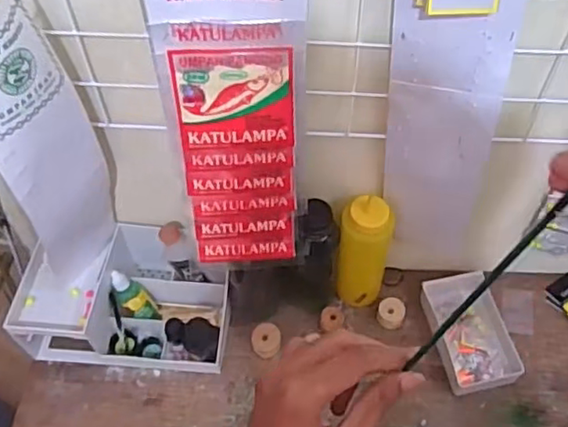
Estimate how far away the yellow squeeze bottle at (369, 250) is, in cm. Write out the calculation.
Edges: (369, 194), (360, 307)
True span ≈ 13.7 cm
Apparent span = sqrt((369 - 360)^2 + (307 - 194)^2) = 113 px
Focal length ≈ 610 px
Depth = focal length * true span / apparent span = 610 * 13.7 / 113 = 74.0 cm
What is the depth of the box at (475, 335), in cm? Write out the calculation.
Edges: (452, 275), (492, 388)
True span ≈ 15.0 cm
Apparent span = sqrt((492 - 452)^2 + (388 - 275)^2) = 120 px
Depth = focal length * true span / apparent span = 610 * 15.0 / 120 = 76.2 cm
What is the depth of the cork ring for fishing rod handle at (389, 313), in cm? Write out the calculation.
Edges: (391, 297), (391, 330)
True span ≈ 4.2 cm
Apparent span = 330 - 297 = 33 px
Depth = focal length * true span / apparent span = 610 * 4.2 / 33 = 77.6 cm
